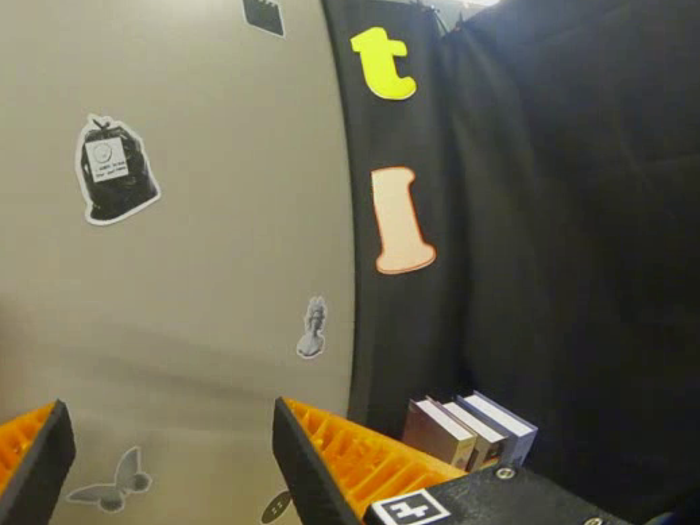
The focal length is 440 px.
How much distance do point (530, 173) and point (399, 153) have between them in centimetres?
38.9

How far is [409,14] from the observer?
52.41 inches

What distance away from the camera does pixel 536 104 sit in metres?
1.039

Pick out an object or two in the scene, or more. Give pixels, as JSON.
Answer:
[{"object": "cabinet door", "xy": [73, 163]}]

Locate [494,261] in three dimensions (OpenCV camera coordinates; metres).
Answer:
(0.398, 0.004, 1.161)

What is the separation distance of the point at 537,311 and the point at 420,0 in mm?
1255

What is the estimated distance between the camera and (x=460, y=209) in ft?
4.092

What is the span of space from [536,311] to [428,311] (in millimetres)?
305

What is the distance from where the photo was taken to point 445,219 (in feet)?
4.071

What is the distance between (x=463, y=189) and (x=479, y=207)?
0.083m

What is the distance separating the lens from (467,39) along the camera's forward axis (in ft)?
4.141

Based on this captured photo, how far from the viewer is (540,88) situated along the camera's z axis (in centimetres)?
101.1

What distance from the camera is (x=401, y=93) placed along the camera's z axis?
1271 mm

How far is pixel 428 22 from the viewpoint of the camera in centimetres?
135.2

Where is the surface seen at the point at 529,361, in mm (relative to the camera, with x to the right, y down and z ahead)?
(486, 286, 1055)
